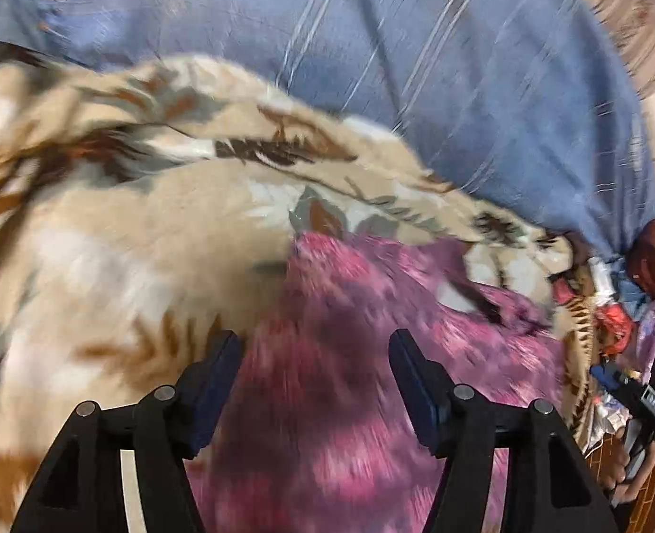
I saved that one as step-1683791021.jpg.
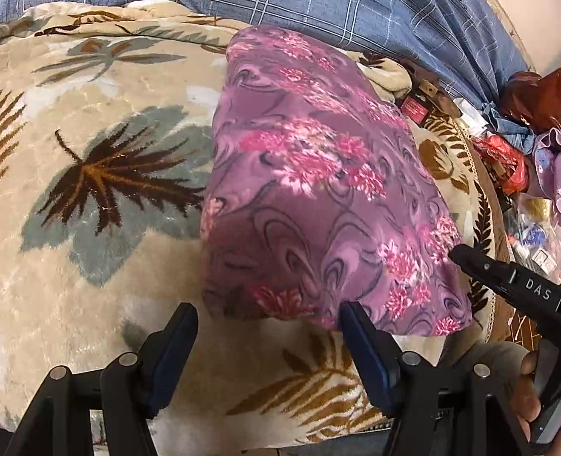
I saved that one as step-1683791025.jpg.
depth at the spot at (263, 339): 14.7 centimeters
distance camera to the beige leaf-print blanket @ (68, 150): 12.9 centimeters
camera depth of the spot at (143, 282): 12.7 centimeters
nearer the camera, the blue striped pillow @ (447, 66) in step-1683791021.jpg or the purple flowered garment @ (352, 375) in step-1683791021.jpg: the purple flowered garment
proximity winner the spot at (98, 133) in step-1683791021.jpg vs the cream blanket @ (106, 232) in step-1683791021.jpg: the cream blanket @ (106, 232) in step-1683791021.jpg
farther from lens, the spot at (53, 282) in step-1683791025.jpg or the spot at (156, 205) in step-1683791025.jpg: the spot at (156, 205) in step-1683791025.jpg
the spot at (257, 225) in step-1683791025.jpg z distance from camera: 10.4 centimeters
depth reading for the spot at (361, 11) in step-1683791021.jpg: 20.5 centimeters
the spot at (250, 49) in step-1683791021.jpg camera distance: 22.0 centimeters
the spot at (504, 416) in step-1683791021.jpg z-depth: 6.6 centimeters
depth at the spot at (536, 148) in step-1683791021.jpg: 32.1 centimeters
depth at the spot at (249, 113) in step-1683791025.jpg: 14.2 centimeters
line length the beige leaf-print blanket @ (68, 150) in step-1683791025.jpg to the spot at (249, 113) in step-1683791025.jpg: 12.6 centimeters
